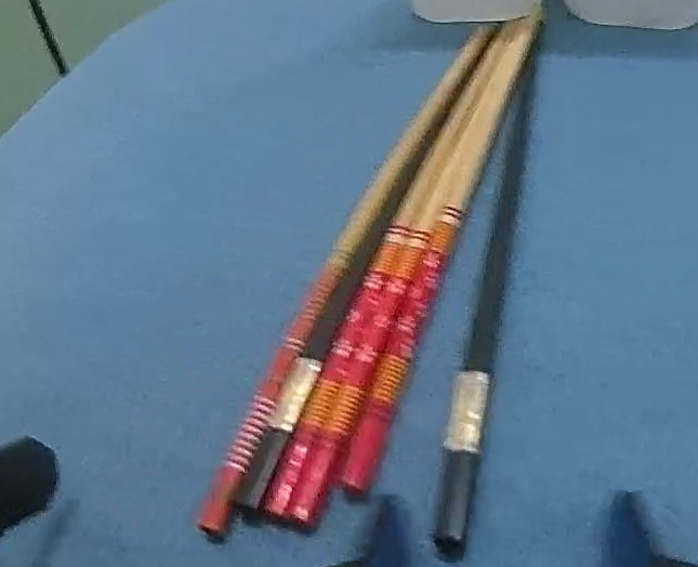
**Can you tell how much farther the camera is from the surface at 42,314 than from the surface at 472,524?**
93 mm

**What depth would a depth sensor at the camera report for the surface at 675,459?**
119 mm

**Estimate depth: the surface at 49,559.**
144 mm

